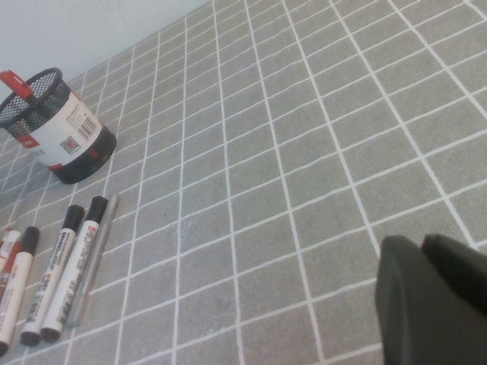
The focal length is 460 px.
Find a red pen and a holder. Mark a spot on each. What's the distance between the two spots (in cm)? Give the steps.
Red pen: at (17, 83), depth ≈ 48.0 cm
Holder: at (57, 125), depth ≈ 48.1 cm
Difference across the image ≈ 6.0 cm
Depth difference = 48.1 − 48.0 = 0.1 cm
Total distance = √(difference across the image² + depth difference²) = √(6.0² + 0.1²) = 6.0 cm
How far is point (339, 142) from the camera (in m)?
0.357
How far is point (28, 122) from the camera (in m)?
0.469
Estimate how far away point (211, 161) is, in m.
0.425
